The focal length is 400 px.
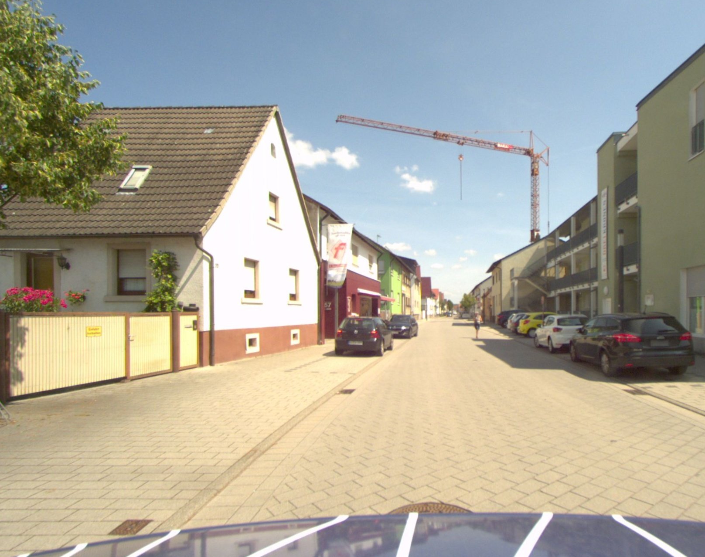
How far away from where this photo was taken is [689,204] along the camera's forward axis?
11897 millimetres

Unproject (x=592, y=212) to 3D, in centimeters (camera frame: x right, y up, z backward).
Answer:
(1714, 474, -2639)

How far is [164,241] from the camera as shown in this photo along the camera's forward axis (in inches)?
436

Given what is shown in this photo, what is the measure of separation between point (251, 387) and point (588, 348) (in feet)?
28.1

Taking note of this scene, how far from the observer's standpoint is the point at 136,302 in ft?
37.7

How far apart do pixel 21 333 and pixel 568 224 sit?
121ft

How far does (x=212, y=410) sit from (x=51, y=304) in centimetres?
660

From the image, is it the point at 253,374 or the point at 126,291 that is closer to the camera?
the point at 253,374

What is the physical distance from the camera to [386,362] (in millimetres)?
13356

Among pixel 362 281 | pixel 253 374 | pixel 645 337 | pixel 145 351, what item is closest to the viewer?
pixel 645 337

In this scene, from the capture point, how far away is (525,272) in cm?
4152

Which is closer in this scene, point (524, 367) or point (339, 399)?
point (339, 399)

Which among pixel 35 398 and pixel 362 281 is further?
pixel 362 281

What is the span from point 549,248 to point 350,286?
1106 inches

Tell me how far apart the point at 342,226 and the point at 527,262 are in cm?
2717

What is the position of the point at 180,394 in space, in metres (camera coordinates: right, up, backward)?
(-3.38, -2.38, -8.52)

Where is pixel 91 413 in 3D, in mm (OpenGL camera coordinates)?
(-4213, -2276, -7152)

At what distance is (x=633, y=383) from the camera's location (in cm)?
765

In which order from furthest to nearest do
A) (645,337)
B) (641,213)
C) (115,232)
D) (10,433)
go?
(641,213)
(115,232)
(645,337)
(10,433)

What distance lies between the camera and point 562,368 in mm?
10813

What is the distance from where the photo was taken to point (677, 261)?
40.6ft

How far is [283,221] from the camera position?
1593 cm

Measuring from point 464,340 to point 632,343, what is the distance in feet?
46.7
